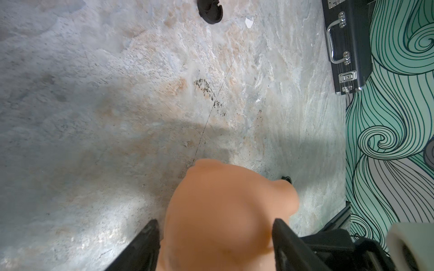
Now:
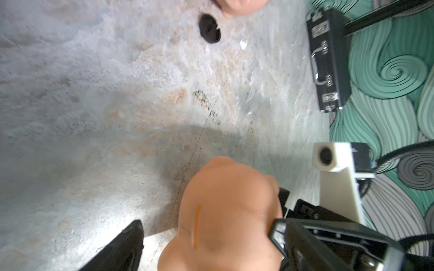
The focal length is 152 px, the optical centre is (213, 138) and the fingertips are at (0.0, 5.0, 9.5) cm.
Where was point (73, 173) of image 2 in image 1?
[67, 179]
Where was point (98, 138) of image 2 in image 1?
[91, 139]
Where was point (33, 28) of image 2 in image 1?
[4, 19]
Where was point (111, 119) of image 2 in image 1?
[103, 117]
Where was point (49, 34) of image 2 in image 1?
[23, 25]
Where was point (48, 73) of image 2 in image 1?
[27, 71]
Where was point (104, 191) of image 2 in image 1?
[102, 196]
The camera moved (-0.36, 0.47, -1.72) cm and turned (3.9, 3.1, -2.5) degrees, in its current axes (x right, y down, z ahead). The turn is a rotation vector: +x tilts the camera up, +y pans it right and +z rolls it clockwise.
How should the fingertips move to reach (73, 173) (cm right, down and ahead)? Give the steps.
Match in image 1: (67, 179)
Lens distortion: small
With the camera's turn undone = (67, 179) rotated by (-3.9, -3.1, 2.5) degrees = (45, 186)
Disparity in x = 45 - 73 = -28 px
Pixels from centre = 45 - 213 = -168 px
Depth = (focal length · move right - pixels from centre · move ahead) / disparity = (152 · (-0.36) - (-168) · (-1.72)) / (-28) = (-54.72 - 288.96) / (-28) = -343.68 / (-28) = 12.3 cm
Right of the camera ≈ -11.4 cm
Down from the camera ≈ 2.6 cm
Offset = (right, down, depth) - fingertips = (-11.4, 2.6, 12.3) - (0.0, 5.0, 9.5) = (-11.4, -2.4, 2.8) cm
Between the fingers? no
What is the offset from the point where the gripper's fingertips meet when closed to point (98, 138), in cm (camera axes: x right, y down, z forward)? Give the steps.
Match in image 1: (91, 139)
Lens distortion: small
With the camera's turn undone = (91, 139) rotated by (-3.9, -3.1, 2.5) degrees = (76, 144)
Disparity in x = 76 - 98 = -22 px
Pixels from centre = 76 - 213 = -137 px
Depth = (focal length · move right - pixels from centre · move ahead) / disparity = (152 · (-0.36) - (-137) · (-1.72)) / (-22) = (-54.72 - 235.64) / (-22) = -290.36 / (-22) = 13.2 cm
Right of the camera = (x - centre x) · depth / focal length = (98 - 213) · 13.2 / 152 = -10.0 cm
Down from the camera = (y - centre y) · depth / focal length = (138 - 138) · 13.2 / 152 = 0.0 cm
Offset = (right, down, depth) - fingertips = (-10.0, 0.0, 13.2) - (0.0, 5.0, 9.5) = (-10.0, -5.0, 3.7) cm
Between the fingers? no
